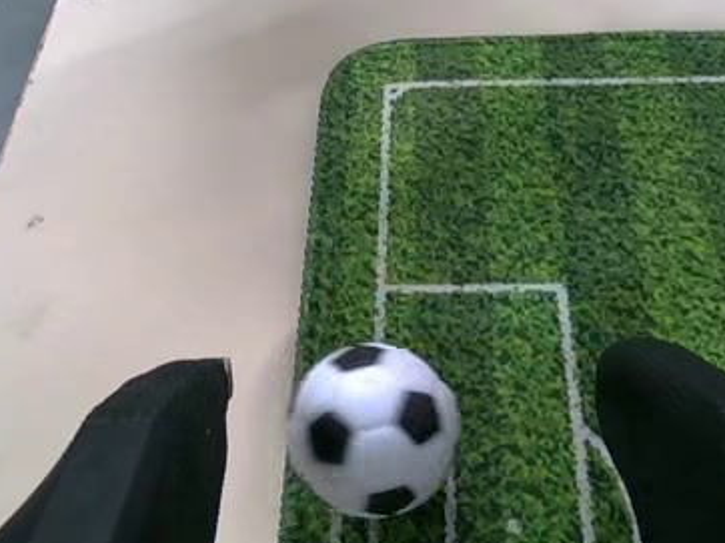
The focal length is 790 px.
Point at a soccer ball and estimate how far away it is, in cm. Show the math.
Location: (371, 415)
Edge pixels: (352, 513), (393, 347)
Apparent size = √((393 − 352)² + (513 − 347)²) = 171 px
Actual size ≈ 2.3 cm
Distance = focal length × actual size / apparent size = 790 × 2.3 / 171 = 10.6 cm
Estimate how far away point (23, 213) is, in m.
0.16
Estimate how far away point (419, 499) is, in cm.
10.6
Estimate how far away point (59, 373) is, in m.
0.14
